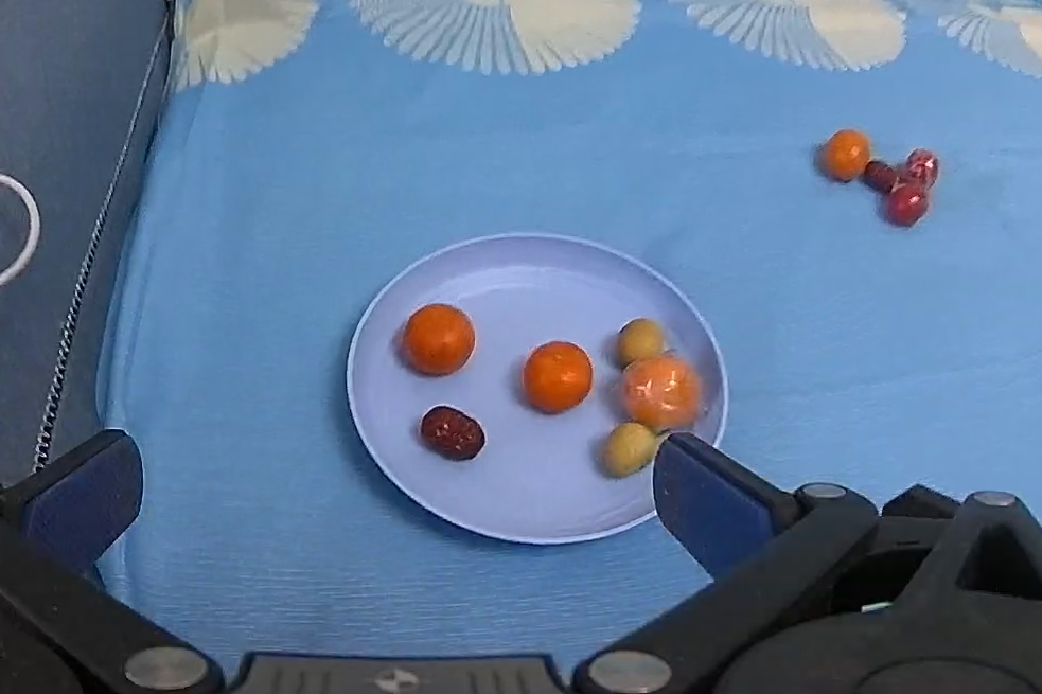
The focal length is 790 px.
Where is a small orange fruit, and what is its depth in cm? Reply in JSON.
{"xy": [559, 370], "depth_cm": 39.8}
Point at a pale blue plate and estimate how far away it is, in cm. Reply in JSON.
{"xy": [534, 484], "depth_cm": 37.8}
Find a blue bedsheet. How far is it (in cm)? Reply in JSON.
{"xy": [965, 292], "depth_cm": 44.9}
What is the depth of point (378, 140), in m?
0.59
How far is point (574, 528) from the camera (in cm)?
35.4
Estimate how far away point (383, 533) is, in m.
0.36
